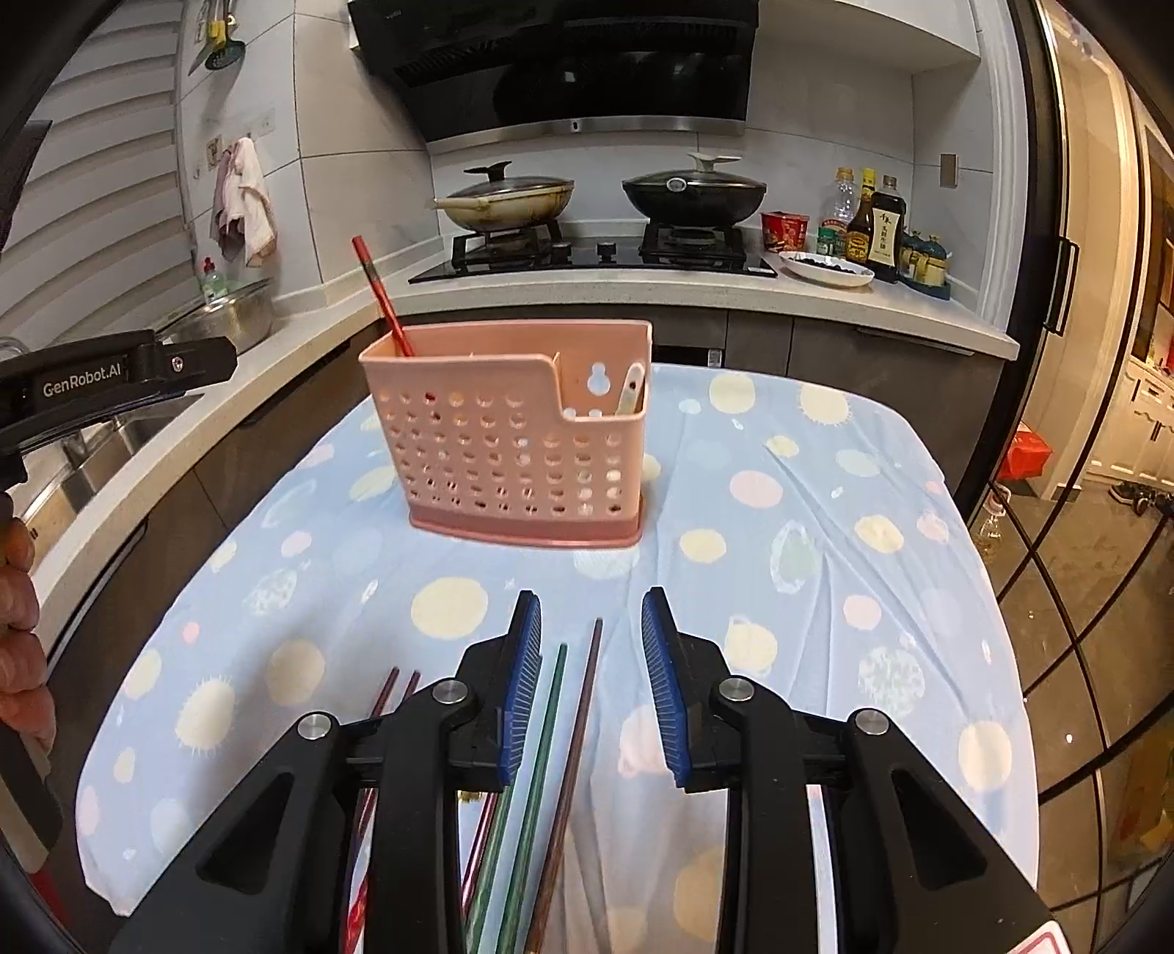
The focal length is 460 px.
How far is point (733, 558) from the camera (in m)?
0.31
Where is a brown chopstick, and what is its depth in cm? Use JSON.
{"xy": [552, 862], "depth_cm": 16.1}
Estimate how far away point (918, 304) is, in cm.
67.7
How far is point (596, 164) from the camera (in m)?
1.02
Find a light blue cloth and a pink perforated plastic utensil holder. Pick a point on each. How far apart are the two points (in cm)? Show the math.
Light blue cloth: at (805, 534), depth ~ 32.1 cm
Pink perforated plastic utensil holder: at (495, 461), depth ~ 28.9 cm
Offset across the image ~ 23.1 cm
Depth offset = 32.1 - 28.9 = 3.2 cm
Straight-line distance = sqrt(offset across the image**2 + depth offset**2) = sqrt(23.1**2 + 3.2**2) = 23.3 cm
